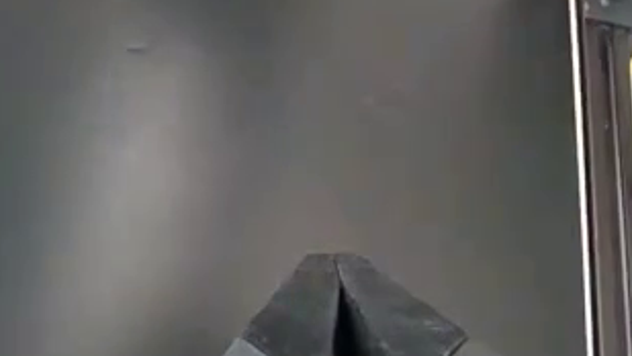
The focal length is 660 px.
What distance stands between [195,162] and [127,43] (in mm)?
48

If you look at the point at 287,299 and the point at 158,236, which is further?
the point at 158,236

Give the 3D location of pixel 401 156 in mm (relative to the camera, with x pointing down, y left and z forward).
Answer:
(-8, -30, 237)

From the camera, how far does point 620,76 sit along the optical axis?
266 millimetres

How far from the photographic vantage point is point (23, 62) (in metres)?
0.212

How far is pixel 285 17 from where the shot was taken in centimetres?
24.1

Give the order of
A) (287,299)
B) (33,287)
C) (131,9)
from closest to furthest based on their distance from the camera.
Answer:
(287,299) < (33,287) < (131,9)

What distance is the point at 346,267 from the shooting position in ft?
0.323

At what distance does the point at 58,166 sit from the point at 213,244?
2.17 inches

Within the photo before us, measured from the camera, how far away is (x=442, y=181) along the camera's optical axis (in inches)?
9.37

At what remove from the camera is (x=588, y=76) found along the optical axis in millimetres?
263

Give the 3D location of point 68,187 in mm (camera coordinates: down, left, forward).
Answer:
(3, 78, 205)

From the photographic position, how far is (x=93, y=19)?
222mm

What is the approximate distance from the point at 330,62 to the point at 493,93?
2.52 inches

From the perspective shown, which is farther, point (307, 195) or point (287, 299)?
point (307, 195)

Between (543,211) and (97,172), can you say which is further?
(543,211)

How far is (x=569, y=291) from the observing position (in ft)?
0.779

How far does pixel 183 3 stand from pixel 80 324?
11.5 centimetres

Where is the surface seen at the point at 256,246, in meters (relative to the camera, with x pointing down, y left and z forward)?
(0.022, 0.020, 0.215)

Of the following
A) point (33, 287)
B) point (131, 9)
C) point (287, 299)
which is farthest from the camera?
point (131, 9)

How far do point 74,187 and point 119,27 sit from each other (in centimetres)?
5.8

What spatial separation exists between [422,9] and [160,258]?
0.449ft

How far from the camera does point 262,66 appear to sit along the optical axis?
0.233m
